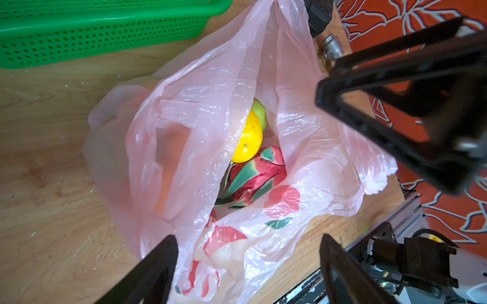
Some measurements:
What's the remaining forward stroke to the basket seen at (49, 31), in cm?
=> 14.2 centimeters
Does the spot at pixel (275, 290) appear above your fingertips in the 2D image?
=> No
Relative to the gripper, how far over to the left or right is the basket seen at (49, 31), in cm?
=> Left 19.6 centimeters
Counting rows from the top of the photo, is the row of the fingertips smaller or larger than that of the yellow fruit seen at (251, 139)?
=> Larger
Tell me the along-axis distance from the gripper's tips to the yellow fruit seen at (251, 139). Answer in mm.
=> 147 millimeters
